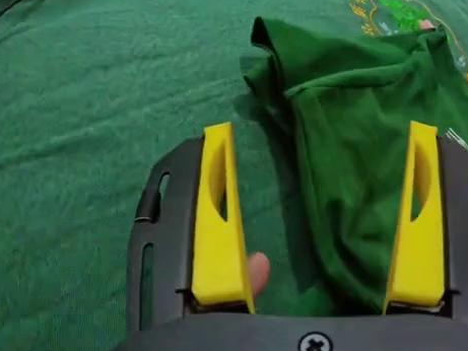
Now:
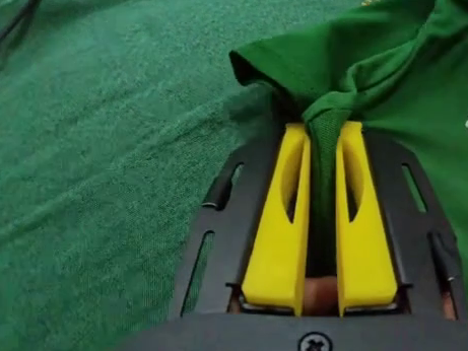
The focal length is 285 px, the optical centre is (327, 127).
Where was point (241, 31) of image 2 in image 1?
hidden
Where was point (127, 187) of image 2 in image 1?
[147, 133]
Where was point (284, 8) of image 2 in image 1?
[297, 17]
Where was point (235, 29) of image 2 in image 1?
hidden
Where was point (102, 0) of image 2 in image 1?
out of view
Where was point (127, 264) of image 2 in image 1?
[135, 200]
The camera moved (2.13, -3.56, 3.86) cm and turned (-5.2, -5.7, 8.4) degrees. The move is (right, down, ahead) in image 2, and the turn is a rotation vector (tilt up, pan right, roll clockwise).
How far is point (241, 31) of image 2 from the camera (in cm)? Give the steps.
In image 1: hidden, so can't triangulate
Depth: about 26.1 cm
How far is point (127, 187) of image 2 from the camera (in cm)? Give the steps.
In image 1: (147, 133)
Lens distortion: too large to triangulate
Depth: about 16.3 cm
